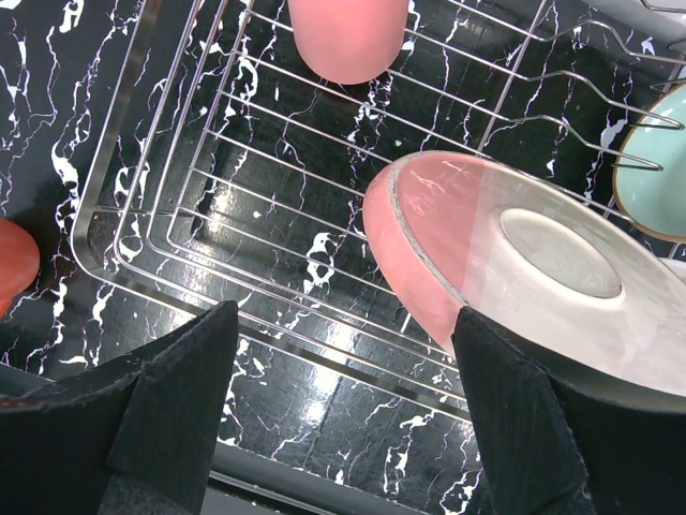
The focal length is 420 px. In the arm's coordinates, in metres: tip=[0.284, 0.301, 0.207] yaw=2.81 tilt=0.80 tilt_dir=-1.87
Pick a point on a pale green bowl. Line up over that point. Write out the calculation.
Pale green bowl: at (655, 157)
Spot straight below the gripper: (351, 268)
Offset right in the picture ≈ 0.208 m
Offset up in the picture ≈ 0.080 m
Picture right, in the arm's axes = (cos(yaw), sin(yaw)) = (cos(2.81), sin(2.81)) = (-0.946, 0.326)
Picture up, in the arm's axes = (-sin(yaw), cos(yaw)) = (-0.326, -0.946)
Move = offset right * picture right + offset up * picture up = 0.208 * (-0.946, 0.326) + 0.080 * (-0.326, -0.946) = (-0.223, -0.008) m
New position = tip + move = (0.284, 0.301) + (-0.223, -0.008) = (0.061, 0.293) m
Length of the move = sqrt((-0.223)^2 + (-0.008)^2) = 0.223 m
Lined up to begin with (within 0.02 m)? 0.223 >= 0.02, so no
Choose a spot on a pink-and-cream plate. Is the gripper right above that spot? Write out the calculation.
Pink-and-cream plate: at (515, 259)
Spot straight below the gripper: (351, 268)
Offset right in the picture ≈ 0.078 m
Offset up in the picture ≈ 0.017 m
Picture right, in the arm's axes = (cos(yaw), sin(yaw)) = (cos(2.81), sin(2.81)) = (-0.946, 0.326)
Picture up, in the arm's axes = (-sin(yaw), cos(yaw)) = (-0.326, -0.946)
Move = offset right * picture right + offset up * picture up = 0.078 * (-0.946, 0.326) + 0.017 * (-0.326, -0.946) = (-0.079, 0.009) m
New position = tip + move = (0.284, 0.301) + (-0.079, 0.009) = (0.205, 0.310) m
Length of the move = sqrt((-0.079)^2 + 0.009^2) = 0.080 m
Lined up (within 0.02 m)? 0.080 >= 0.02, so no
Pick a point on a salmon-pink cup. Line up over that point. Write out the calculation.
Salmon-pink cup: at (348, 37)
Spot straight below the gripper: (351, 268)
Offset right in the picture ≈ 0.001 m
Offset up in the picture ≈ 0.138 m
Picture right, in the arm's axes = (cos(yaw), sin(yaw)) = (cos(2.81), sin(2.81)) = (-0.946, 0.326)
Picture up, in the arm's axes = (-sin(yaw), cos(yaw)) = (-0.326, -0.946)
Move = offset right * picture right + offset up * picture up = 0.001 * (-0.946, 0.326) + 0.138 * (-0.326, -0.946) = (-0.046, -0.130) m
New position = tip + move = (0.284, 0.301) + (-0.046, -0.130) = (0.238, 0.171) m
Length of the move = sqrt((-0.046)^2 + (-0.130)^2) = 0.138 m
Lined up to begin with (within 0.02 m)? 0.138 >= 0.02, so no
